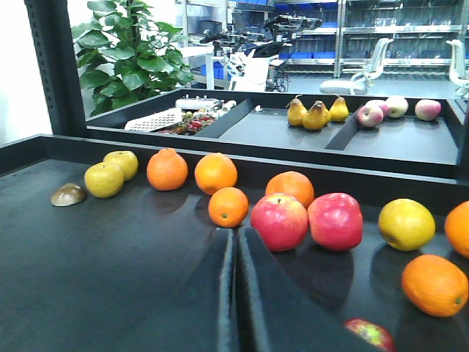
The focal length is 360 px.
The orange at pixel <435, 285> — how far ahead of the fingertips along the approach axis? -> 25.3 centimetres in the pointing direction.
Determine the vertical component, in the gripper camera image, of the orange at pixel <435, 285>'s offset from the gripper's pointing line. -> You need 22.1 centimetres down.
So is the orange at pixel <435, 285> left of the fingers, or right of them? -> Right, I think.
